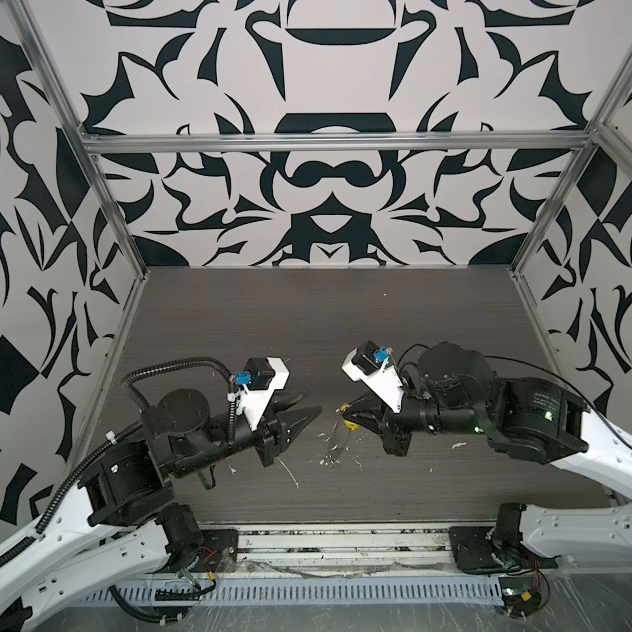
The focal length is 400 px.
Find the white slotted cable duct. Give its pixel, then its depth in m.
(487, 588), 0.714 m
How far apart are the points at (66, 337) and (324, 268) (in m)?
0.713
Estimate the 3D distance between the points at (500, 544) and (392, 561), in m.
0.196
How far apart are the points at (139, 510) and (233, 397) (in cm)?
16.2
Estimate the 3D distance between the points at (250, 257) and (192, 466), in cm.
84.3
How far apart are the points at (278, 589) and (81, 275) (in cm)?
81.5
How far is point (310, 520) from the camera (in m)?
0.792
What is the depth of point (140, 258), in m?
1.243
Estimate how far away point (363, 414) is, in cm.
58.3
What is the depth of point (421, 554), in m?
0.750
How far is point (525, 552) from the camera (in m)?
0.639
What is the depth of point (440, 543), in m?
0.764
